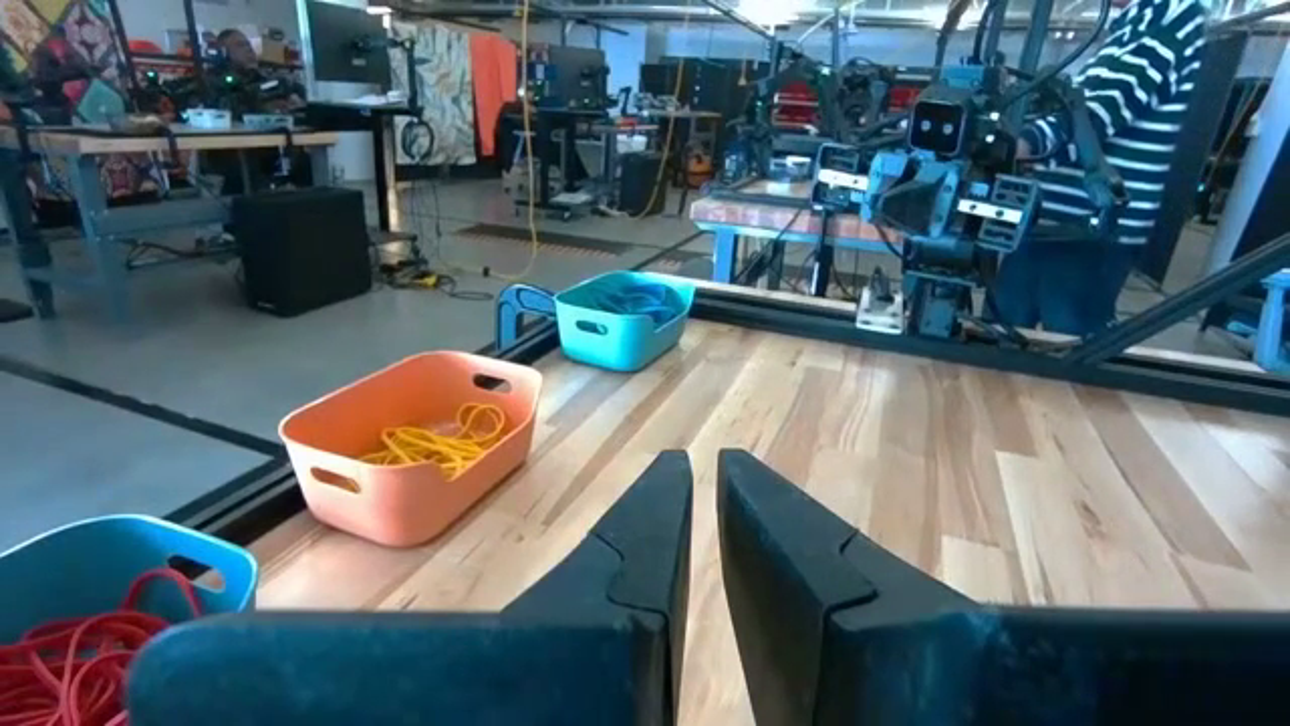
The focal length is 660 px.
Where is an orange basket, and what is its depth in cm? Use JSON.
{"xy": [392, 505], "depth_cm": 34.0}
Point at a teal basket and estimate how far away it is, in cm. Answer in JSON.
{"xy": [633, 299], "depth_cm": 71.9}
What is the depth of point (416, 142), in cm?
493.2
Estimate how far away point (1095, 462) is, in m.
0.503
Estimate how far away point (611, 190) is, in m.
5.436
